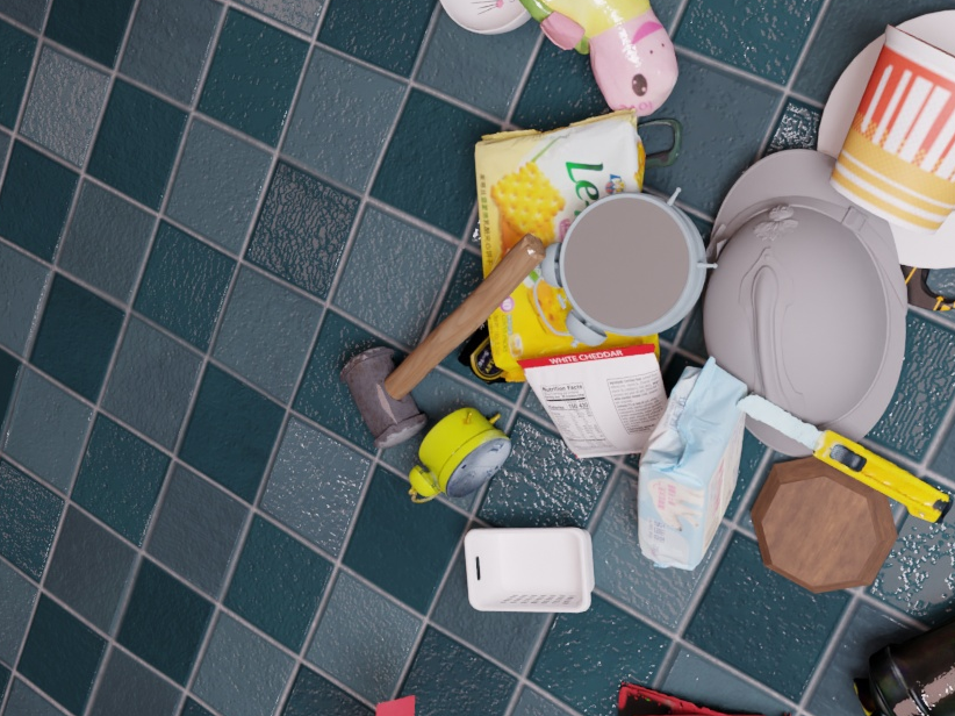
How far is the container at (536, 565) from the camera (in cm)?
104.7
